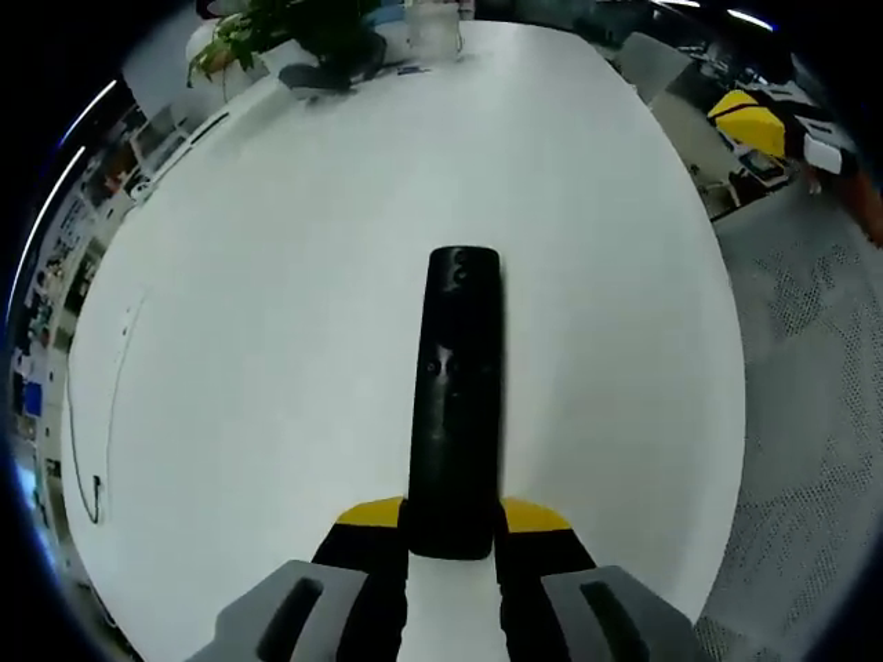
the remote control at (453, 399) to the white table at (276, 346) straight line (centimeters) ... 12
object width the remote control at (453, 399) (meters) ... 0.04
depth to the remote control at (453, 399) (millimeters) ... 115
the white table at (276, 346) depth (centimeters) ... 15
